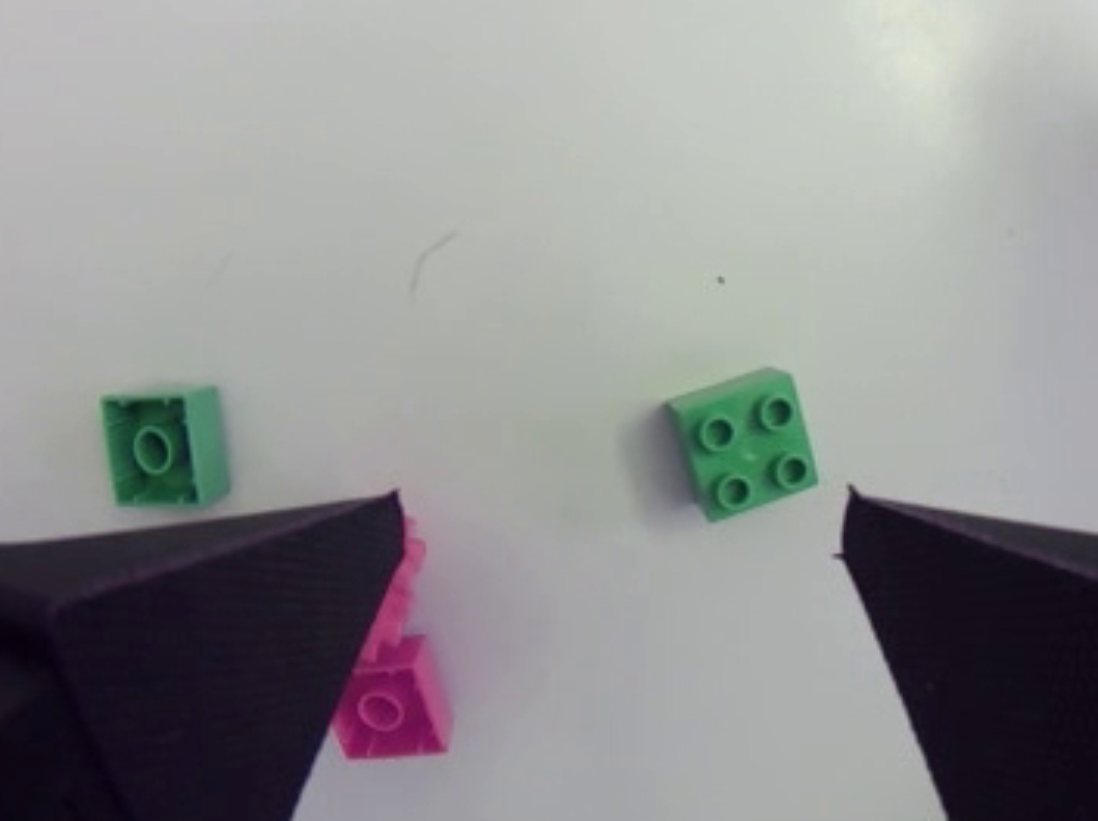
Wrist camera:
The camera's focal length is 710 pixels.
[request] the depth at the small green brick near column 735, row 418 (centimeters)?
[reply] about 17.7 centimeters
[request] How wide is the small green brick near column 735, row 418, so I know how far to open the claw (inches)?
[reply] about 1.3 inches
